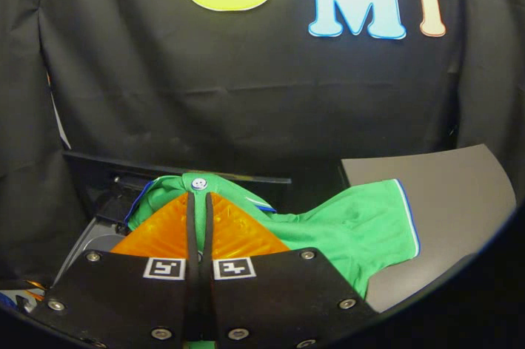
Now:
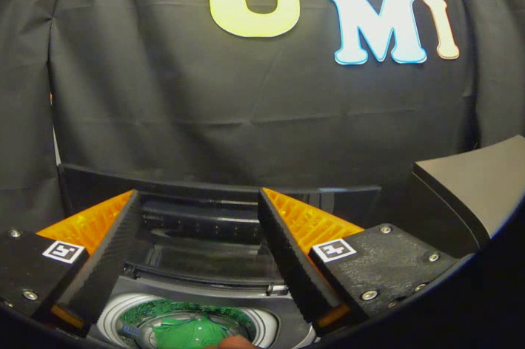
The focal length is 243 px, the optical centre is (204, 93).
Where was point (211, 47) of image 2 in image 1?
[187, 23]
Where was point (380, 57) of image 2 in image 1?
[356, 31]
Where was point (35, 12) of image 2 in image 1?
[22, 6]
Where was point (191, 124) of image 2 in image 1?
[173, 94]
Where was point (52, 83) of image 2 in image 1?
[48, 67]
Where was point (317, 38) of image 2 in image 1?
[291, 11]
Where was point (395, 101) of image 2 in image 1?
[369, 74]
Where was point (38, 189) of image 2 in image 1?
[48, 161]
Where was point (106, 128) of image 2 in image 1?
[100, 101]
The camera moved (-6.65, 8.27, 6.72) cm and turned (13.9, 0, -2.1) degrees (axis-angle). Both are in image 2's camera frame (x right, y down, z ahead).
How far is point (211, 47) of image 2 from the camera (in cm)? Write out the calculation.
In image 1: (187, 23)
Lens distortion: too large to triangulate
Depth by eye ~ 69.6 cm
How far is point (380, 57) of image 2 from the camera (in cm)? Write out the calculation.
In image 1: (356, 31)
Lens distortion: too large to triangulate
Depth by eye ~ 63.1 cm
